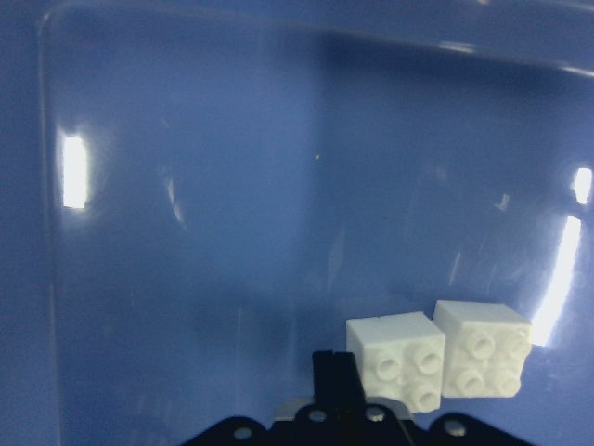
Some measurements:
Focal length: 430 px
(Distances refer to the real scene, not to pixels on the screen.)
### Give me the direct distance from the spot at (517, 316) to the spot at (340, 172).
91 mm

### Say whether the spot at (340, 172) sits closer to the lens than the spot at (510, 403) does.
Yes

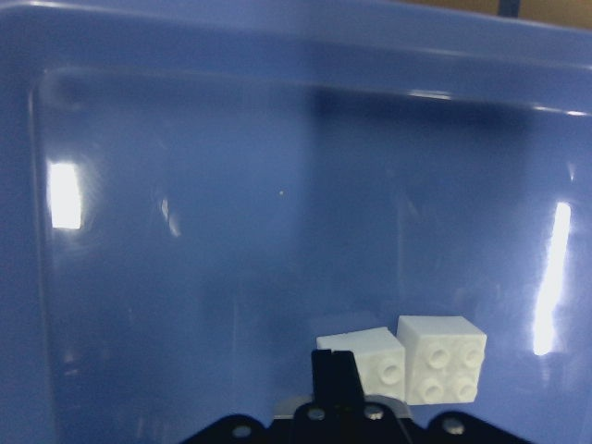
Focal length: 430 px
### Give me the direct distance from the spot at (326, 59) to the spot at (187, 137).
57 mm

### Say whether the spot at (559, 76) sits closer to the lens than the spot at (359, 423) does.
No

